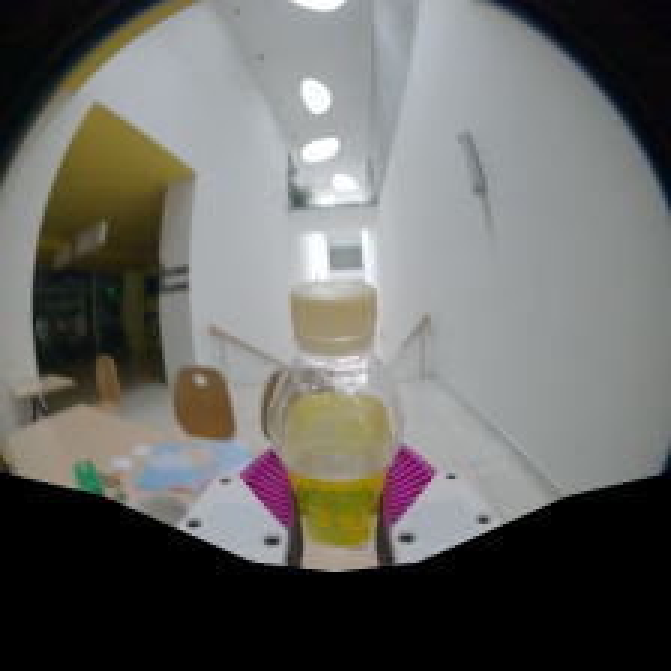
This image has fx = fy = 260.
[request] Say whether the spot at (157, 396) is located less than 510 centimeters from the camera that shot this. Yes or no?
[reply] Yes.
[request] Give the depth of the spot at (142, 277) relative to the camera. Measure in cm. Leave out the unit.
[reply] 627
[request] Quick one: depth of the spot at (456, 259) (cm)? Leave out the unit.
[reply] 256
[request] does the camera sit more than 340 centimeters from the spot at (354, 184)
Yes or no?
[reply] Yes.
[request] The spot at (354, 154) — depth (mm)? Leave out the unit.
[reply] 7181
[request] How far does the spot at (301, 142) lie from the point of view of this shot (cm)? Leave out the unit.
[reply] 655
